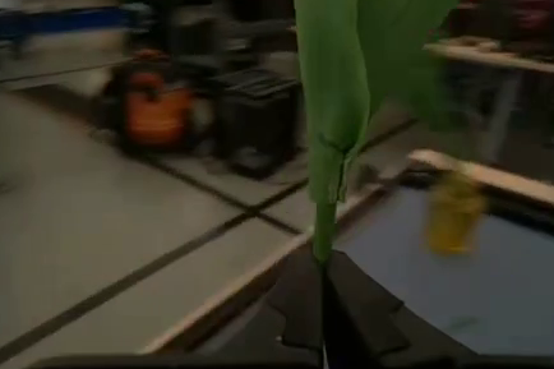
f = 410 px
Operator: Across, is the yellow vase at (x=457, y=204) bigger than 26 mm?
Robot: Yes.
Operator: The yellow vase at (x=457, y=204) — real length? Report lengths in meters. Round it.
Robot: 0.11
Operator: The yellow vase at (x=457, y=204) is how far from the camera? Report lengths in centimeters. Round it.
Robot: 54
